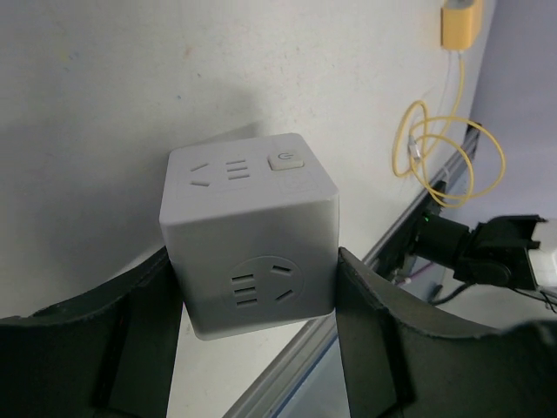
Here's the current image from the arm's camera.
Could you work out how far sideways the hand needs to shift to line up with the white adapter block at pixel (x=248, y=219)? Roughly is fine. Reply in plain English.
For the fingers to line up with the white adapter block at pixel (x=248, y=219), the hand should shift 3 mm left.
